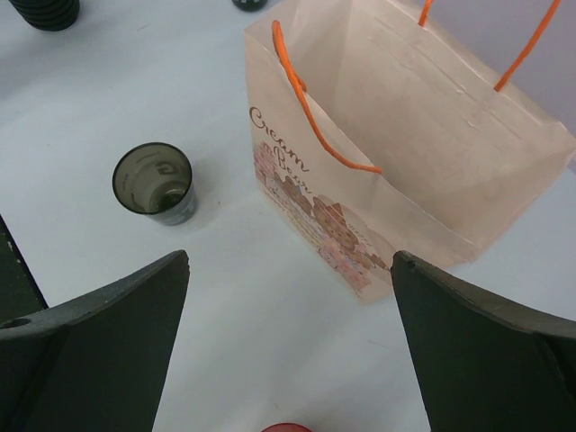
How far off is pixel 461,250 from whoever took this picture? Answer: 20.9 cm
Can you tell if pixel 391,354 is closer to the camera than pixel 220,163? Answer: yes
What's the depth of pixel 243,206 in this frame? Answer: 48.5 cm
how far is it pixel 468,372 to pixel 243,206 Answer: 41.8 cm
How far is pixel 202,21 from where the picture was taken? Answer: 58.1 cm
